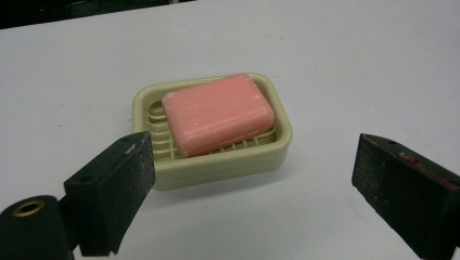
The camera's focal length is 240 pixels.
1. Measure the width of the pink soap bar seen at (219,111) from the image. Use centimeters.
5.1 centimetres.
2. How far from the camera would you say the green soap dish seen at (253,156) is, in centimeters?
17.3 centimetres.
3. Quick one: depth of the pink soap bar seen at (219,111), in centimeters?
17.4 centimetres.
